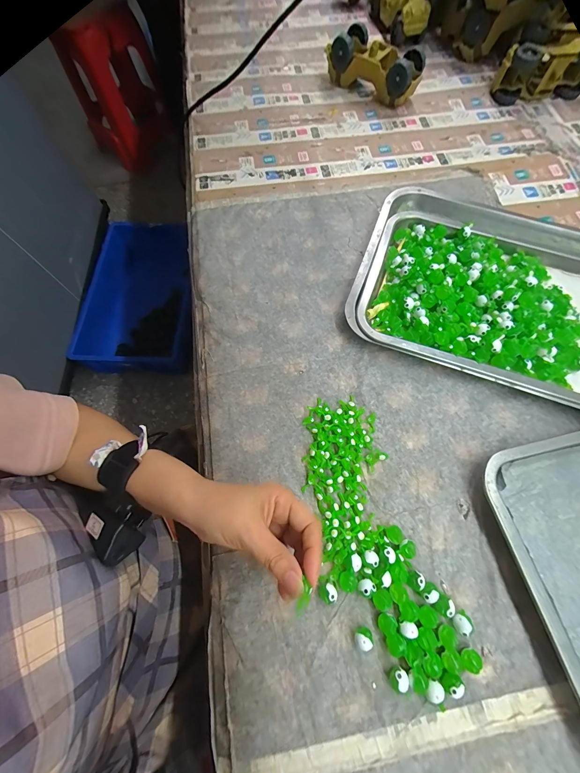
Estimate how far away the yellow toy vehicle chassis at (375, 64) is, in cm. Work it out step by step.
Opposite edges: (326, 45), (418, 85)
True size ≈ 17.6 cm
Size in the image = √((418 - 326)² + (85 - 45)²) = 100 px
Focal length ≈ 290 px
Depth = focal length · true size / size in the image = 290 · 17.6 / 100 = 51.0 cm
